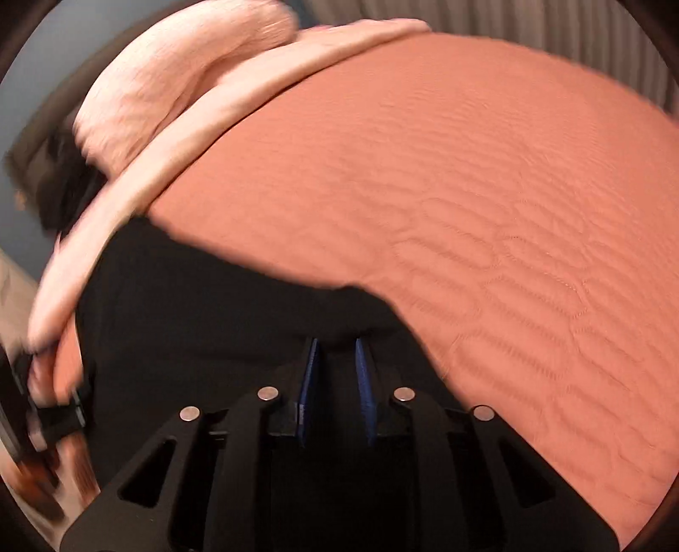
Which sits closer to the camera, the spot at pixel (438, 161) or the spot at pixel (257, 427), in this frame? spot at pixel (257, 427)
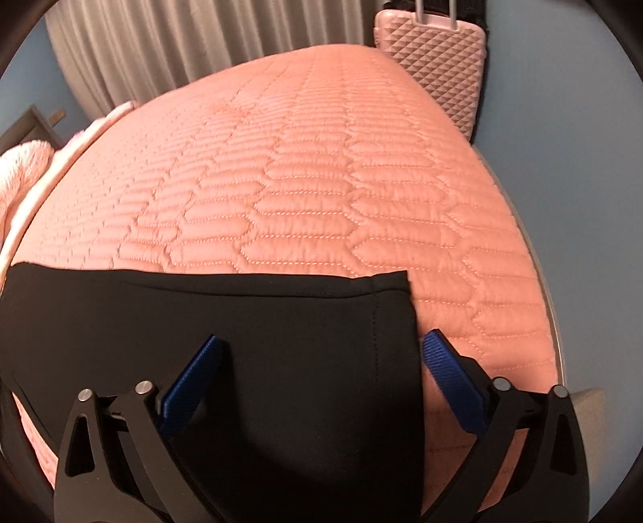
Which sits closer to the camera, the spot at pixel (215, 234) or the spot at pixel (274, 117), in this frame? spot at pixel (215, 234)
